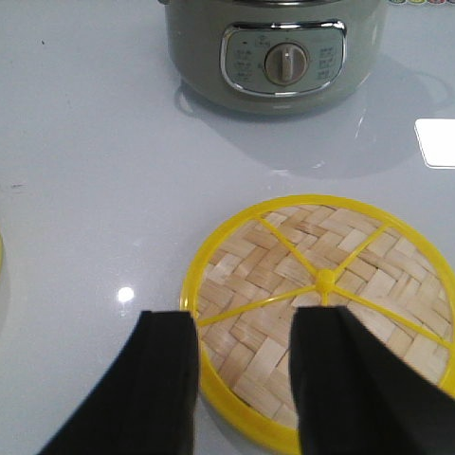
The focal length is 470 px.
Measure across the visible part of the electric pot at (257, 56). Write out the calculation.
Physical span ≈ 22.0 cm
Edge pixels: (171, 56), (374, 56)
Span in pixels = 374 - 171 = 203 px
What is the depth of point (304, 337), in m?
0.096
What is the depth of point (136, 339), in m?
0.094
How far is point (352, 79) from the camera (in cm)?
49.5
